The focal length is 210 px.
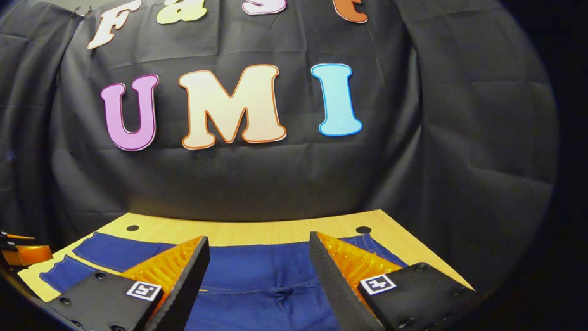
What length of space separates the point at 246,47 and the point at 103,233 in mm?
963

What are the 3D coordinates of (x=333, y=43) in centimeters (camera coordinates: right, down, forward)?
(18.4, -53.9, 66.3)

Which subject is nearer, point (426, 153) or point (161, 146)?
point (161, 146)

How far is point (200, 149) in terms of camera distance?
630 mm

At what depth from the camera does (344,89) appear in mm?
693

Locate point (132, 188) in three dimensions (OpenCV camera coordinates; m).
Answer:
(-0.616, 0.119, 0.602)

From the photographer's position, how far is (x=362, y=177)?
0.777 metres

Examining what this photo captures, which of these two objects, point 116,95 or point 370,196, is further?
point 370,196

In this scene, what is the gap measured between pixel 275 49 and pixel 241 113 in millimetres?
304

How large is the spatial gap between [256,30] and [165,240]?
0.920m

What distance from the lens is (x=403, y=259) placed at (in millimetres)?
441

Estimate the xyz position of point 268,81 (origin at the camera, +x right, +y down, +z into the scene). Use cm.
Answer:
(-7.9, -32.2, 62.9)

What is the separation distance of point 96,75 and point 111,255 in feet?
2.684

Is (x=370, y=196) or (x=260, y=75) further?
(x=370, y=196)

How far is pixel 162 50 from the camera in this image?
1.728ft

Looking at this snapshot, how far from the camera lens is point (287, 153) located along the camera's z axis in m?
0.692

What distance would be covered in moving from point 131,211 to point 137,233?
7.16 inches

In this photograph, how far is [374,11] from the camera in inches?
26.11

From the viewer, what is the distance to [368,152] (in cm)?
75.6

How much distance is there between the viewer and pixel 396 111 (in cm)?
75.8

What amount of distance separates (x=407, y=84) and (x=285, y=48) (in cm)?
56.9
